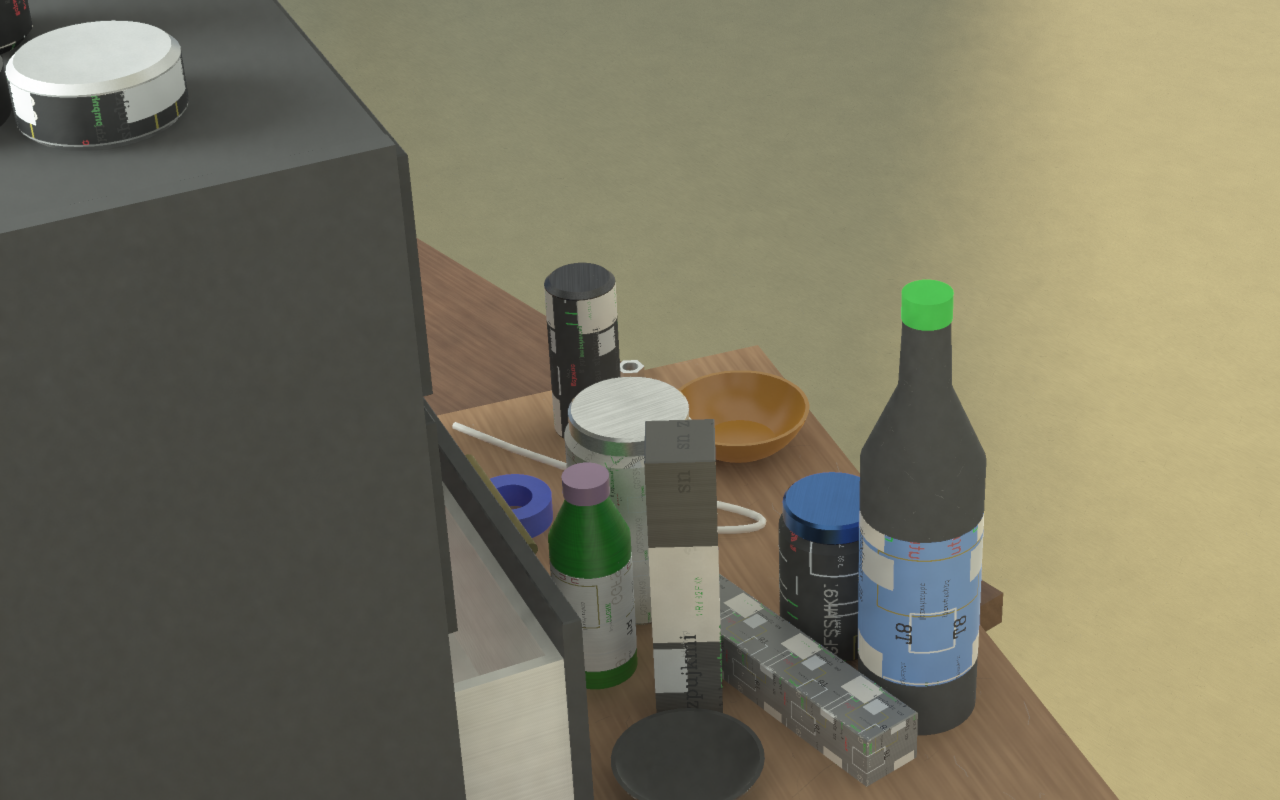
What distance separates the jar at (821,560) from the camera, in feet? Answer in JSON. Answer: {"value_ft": 4.9}
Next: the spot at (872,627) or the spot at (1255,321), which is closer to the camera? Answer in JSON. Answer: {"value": "spot at (872,627)"}
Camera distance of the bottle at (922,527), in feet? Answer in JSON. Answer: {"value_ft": 4.5}
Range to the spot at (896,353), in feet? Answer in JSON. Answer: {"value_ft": 10.7}
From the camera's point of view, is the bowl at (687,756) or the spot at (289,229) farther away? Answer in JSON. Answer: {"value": "bowl at (687,756)"}
